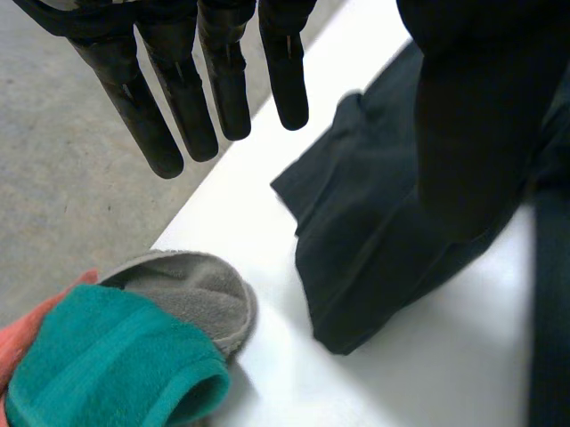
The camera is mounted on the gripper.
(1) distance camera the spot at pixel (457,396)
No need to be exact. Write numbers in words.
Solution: seventeen centimetres
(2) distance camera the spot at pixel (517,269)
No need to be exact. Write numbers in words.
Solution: nineteen centimetres
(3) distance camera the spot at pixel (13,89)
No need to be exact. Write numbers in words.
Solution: fifty-one centimetres
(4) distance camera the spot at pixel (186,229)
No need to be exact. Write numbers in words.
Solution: fifty-seven centimetres
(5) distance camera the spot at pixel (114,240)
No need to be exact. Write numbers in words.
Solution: sixty-two centimetres
